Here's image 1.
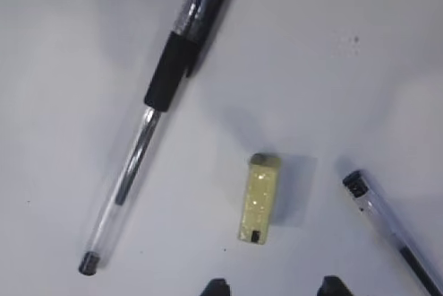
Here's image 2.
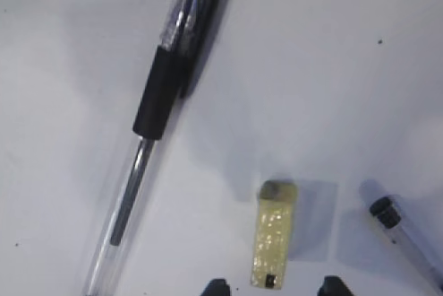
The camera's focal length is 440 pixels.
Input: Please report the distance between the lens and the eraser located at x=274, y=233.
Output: 14.4 centimetres.
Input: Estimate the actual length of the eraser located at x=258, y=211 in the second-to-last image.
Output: 3.6 centimetres.
